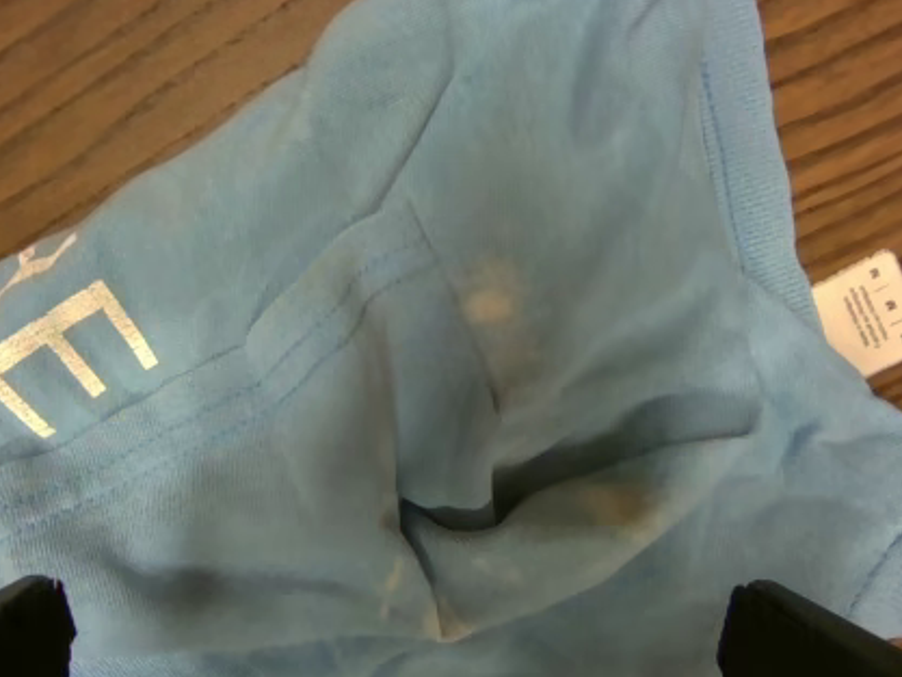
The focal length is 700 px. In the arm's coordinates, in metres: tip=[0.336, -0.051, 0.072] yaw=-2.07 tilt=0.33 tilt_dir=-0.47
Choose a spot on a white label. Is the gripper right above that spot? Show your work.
White label: pixel (866, 299)
Where the gripper would land: (398, 487)
Gap right in the image ≈ 0.113 m
Gap up in the image ≈ 0.043 m
Image right, in the arm's axes = (cos(yaw), sin(yaw)) = (cos(-2.07), sin(-2.07)) = (-0.479, -0.878)
Image up, in the arm's axes = (-sin(yaw), cos(yaw)) = (0.878, -0.479)
Move = gap right * image right + gap up * image up = 0.113 * (-0.479, -0.878) + 0.043 * (0.878, -0.479) = (-0.016, -0.120) m
Goal = tip + move = (0.336, -0.051) + (-0.016, -0.120) = (0.320, -0.171) m
Length of the move = sqrt((-0.016)^2 + (-0.120)^2) = 0.121 m
Lined up (within 0.02 m)? 0.121 >= 0.02, so no
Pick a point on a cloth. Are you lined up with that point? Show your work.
Cloth: pixel (405, 407)
Where the gripper would land: (398, 487)
Gap right in the image ≈ 0.002 m
Gap up in the image ≈ 0.017 m
Image right, in the arm's axes = (cos(yaw), sin(yaw)) = (cos(-2.07), sin(-2.07)) = (-0.479, -0.878)
Image up, in the arm's axes = (-sin(yaw), cos(yaw)) = (0.878, -0.479)
Move = gap right * image right + gap up * image up = 0.002 * (-0.479, -0.878) + 0.017 * (0.878, -0.479) = (0.014, -0.010) m
Goal = tip + move = (0.336, -0.051) + (0.014, -0.010) = (0.350, -0.061) m
Length of the move = sqrt(0.014^2 + (-0.010)^2) = 0.017 m
Lined up (within 0.02 m)? 0.017 < 0.02, so yes
